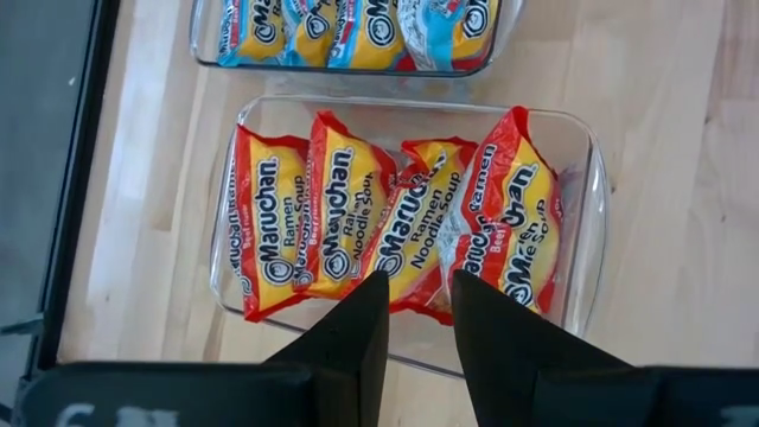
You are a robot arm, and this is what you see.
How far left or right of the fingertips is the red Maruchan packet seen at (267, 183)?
Left 0.095 metres
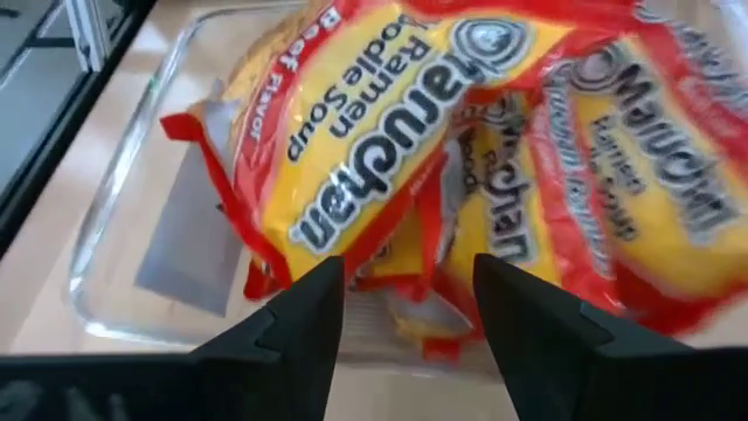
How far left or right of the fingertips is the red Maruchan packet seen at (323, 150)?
Left 0.026 metres
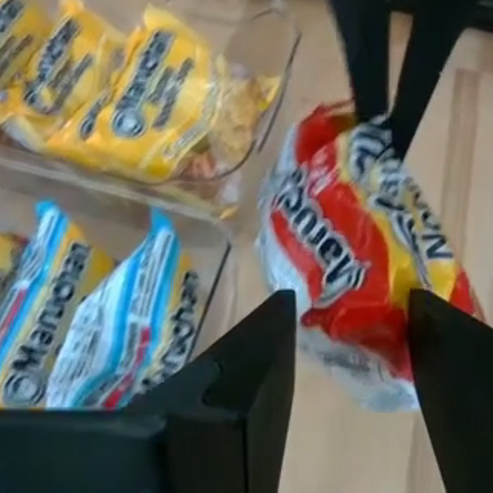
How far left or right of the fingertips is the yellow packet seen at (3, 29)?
Left 0.236 metres
